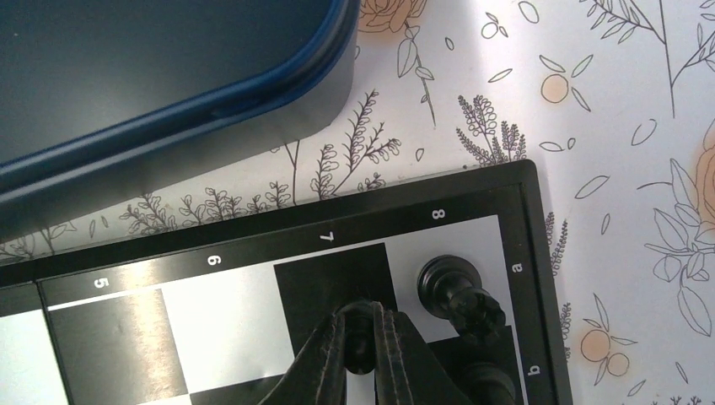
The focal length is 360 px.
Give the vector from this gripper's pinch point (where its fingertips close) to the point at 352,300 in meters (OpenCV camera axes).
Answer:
(-0.004, -0.007, 0.007)

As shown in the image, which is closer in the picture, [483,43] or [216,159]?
[216,159]

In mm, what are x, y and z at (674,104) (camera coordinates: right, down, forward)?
(104, -34, 119)

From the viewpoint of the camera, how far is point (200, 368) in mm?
102

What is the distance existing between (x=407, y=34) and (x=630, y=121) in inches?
3.11

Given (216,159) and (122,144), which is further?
(216,159)

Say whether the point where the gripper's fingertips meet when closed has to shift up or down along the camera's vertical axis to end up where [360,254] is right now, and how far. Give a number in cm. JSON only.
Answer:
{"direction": "up", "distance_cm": 2.0}

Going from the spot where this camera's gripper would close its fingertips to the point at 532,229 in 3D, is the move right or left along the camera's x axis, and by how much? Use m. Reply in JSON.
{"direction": "right", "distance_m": 0.047}

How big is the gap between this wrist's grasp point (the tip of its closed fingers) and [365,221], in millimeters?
30

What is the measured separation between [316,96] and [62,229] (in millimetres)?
99

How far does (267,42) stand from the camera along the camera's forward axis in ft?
0.36

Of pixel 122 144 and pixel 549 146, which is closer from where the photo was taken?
pixel 122 144

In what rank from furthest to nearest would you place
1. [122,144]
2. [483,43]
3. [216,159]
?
[483,43] > [216,159] > [122,144]

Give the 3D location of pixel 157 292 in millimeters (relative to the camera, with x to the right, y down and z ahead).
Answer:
(-56, 24, 100)

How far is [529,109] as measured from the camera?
0.383 feet

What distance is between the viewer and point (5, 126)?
0.357 ft

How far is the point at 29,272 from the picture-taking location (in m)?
0.10

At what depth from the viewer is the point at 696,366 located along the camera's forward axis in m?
0.13

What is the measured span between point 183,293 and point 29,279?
4.1 centimetres

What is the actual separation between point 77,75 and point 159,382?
0.309 feet

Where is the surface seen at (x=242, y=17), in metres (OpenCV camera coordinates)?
(-0.035, -0.057, 0.109)

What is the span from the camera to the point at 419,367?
0.06 meters

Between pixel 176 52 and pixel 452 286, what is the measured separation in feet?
0.34

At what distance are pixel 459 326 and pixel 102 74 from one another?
12.3 centimetres

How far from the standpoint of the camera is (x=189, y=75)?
0.361 feet

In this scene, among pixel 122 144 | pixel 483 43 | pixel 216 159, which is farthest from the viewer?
pixel 483 43

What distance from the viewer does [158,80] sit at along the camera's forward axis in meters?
0.11
